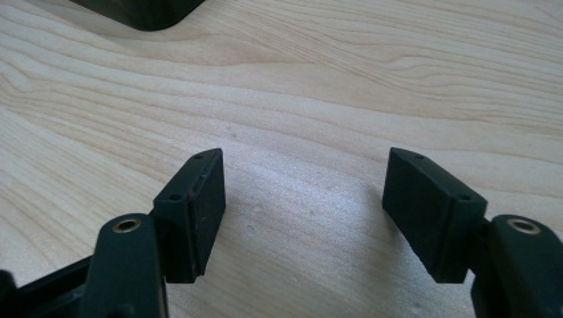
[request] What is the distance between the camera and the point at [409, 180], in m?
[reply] Roughly 0.075m
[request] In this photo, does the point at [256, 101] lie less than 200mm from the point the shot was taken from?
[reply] Yes
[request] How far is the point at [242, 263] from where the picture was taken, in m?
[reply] Roughly 0.097m
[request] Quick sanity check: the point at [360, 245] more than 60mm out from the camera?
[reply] Yes
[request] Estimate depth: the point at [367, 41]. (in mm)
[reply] Roughly 149mm
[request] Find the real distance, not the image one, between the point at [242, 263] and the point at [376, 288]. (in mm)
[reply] Roughly 44mm
